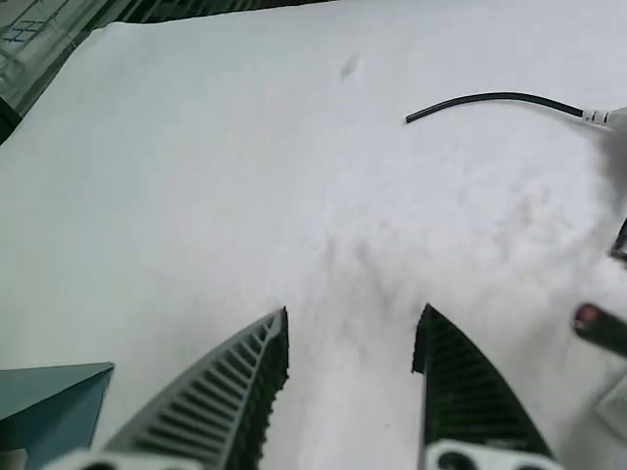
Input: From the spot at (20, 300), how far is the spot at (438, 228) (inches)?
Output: approx. 10.4 in
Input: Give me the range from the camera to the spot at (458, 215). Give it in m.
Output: approx. 0.248 m
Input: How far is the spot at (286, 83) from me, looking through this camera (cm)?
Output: approx. 33.4 cm
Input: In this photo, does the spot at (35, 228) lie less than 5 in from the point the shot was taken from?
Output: no
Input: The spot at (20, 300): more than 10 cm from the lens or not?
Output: yes
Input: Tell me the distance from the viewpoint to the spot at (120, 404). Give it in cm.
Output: approx. 23.6 cm
